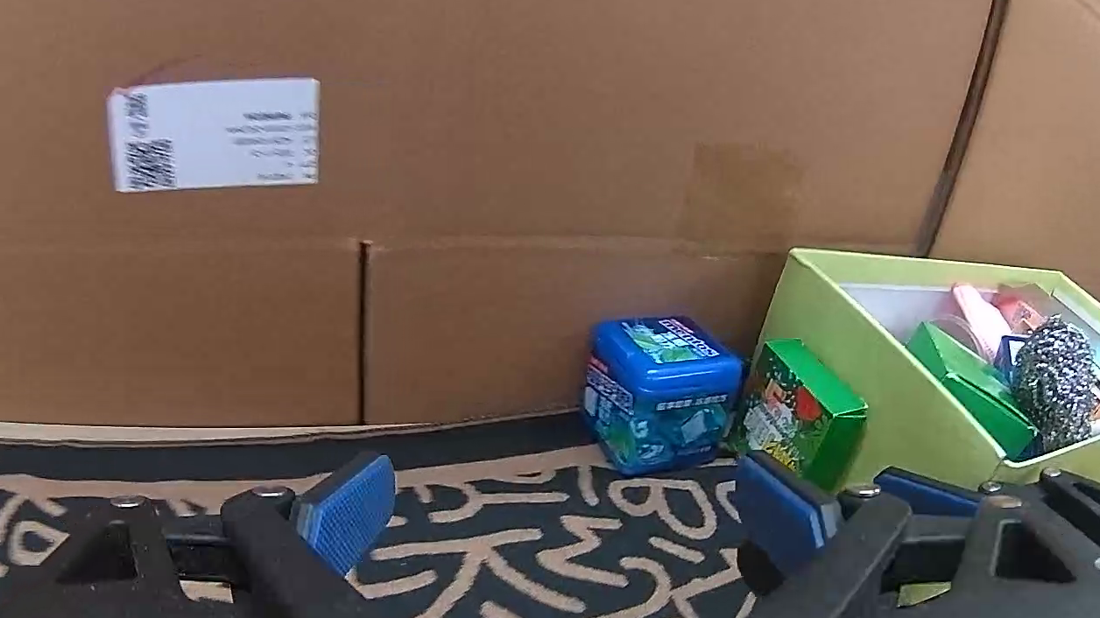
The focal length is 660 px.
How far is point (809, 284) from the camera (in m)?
0.29
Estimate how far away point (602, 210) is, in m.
0.28
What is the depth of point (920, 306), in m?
0.34
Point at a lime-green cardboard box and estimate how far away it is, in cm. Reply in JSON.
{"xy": [920, 428], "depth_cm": 22.4}
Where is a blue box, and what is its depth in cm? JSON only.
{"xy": [662, 385], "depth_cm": 26.1}
